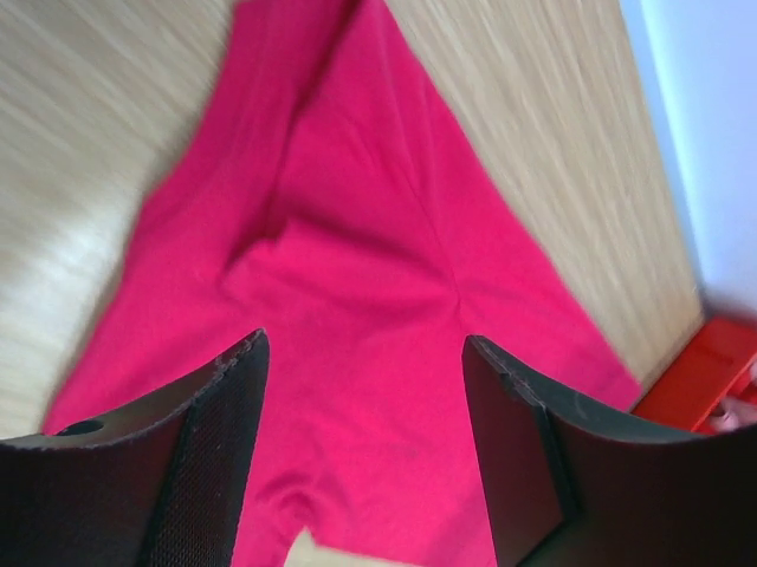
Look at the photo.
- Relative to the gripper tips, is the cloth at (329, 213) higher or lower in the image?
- higher
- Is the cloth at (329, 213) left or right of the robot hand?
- left
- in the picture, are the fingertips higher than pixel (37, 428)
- yes
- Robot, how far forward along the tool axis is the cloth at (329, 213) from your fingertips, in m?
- 0.14 m
